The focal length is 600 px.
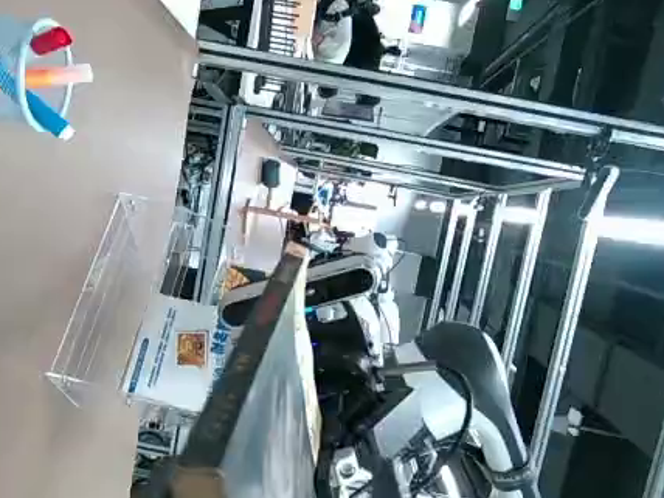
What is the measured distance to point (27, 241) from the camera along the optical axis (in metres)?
0.699

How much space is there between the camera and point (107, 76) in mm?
856

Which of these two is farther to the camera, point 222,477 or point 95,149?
point 95,149

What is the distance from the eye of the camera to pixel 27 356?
29.18 inches

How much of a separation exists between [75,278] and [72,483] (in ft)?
1.217

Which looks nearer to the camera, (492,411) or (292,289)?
(292,289)

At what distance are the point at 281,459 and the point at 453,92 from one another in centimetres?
114.3

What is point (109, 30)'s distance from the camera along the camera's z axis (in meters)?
0.838

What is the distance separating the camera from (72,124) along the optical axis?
2.521 ft

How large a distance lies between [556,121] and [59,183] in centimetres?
91.1

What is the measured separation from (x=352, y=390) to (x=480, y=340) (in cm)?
24.7

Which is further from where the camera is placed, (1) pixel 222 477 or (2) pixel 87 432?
(2) pixel 87 432

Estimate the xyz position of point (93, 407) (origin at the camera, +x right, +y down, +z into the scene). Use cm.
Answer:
(-41.1, 27.3, 100.8)

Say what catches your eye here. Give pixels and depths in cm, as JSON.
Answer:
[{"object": "book", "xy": [267, 452], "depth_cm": 15.5}]

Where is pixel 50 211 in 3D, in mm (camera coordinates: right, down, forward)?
(-353, -46, 746)

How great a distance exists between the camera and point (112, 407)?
1.113m

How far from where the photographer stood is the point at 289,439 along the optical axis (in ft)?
0.625

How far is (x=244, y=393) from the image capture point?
0.464 feet
